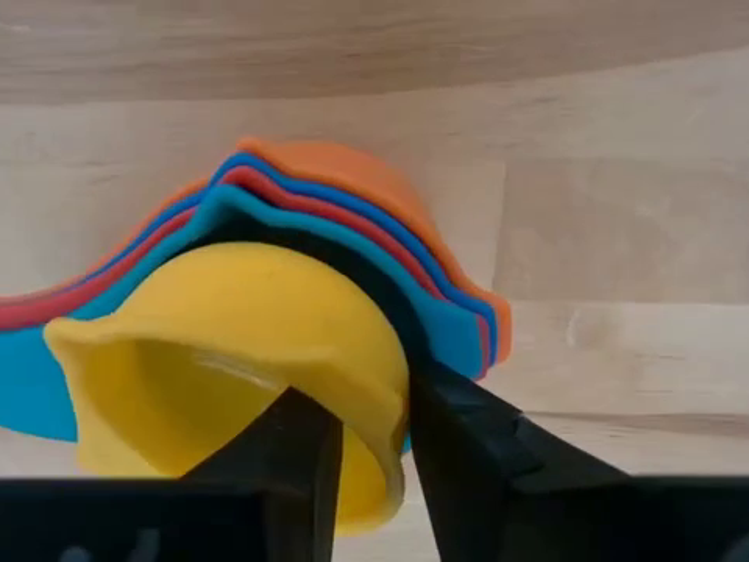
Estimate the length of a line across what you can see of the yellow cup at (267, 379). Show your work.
Actual span ≈ 6.9 cm
Edges: (48, 325), (406, 414)
Span in pixels = √((406 − 48)² + (414 − 325)²) = 369 px
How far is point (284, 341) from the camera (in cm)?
8.5
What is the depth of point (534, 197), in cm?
14.8
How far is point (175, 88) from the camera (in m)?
0.146
